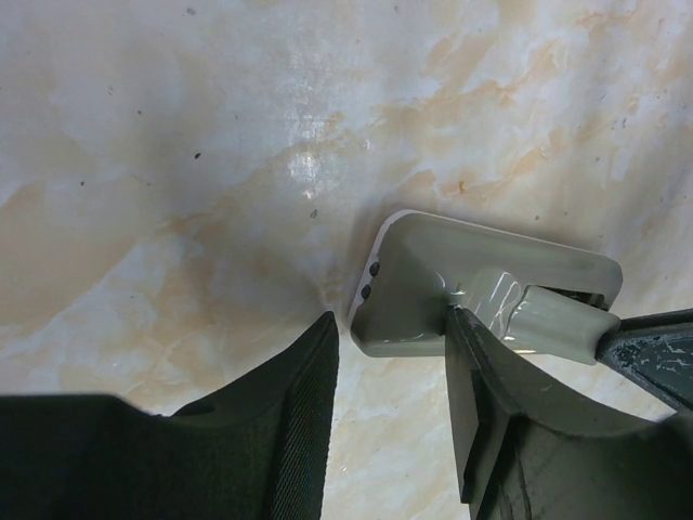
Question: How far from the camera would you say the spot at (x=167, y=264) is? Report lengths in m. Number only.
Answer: 0.123

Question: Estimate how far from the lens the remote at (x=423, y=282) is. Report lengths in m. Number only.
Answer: 0.143

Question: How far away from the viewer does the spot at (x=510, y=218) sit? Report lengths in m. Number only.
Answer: 0.176

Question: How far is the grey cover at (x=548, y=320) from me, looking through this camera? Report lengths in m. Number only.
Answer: 0.169

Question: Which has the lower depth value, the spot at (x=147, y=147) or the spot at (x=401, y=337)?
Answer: spot at (x=147, y=147)

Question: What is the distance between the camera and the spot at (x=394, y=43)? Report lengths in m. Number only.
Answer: 0.126

